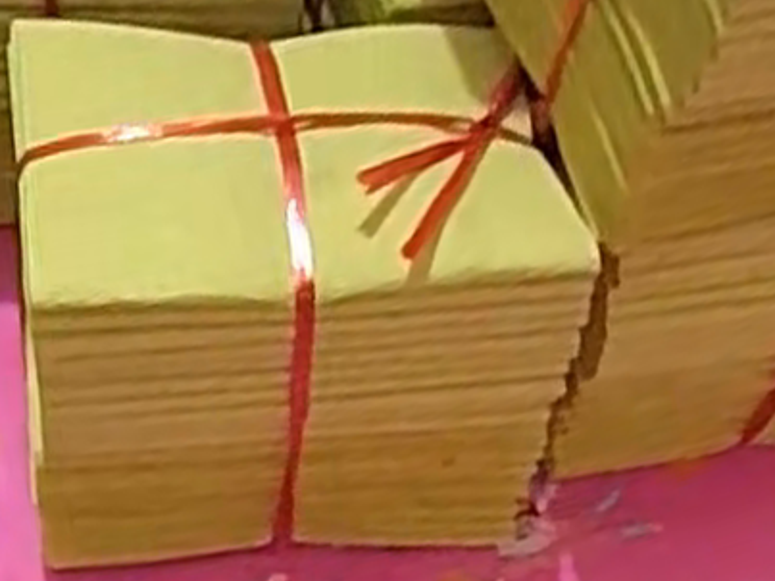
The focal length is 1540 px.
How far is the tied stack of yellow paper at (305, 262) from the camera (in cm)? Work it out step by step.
Edge pixels: (20, 287), (596, 287)
Actual size: about 19.0 cm
Size in pixels = 596 - 20 = 576 px
Distance = focal length * actual size / size in pixels = 1540 * 19.0 / 576 = 50.8 cm
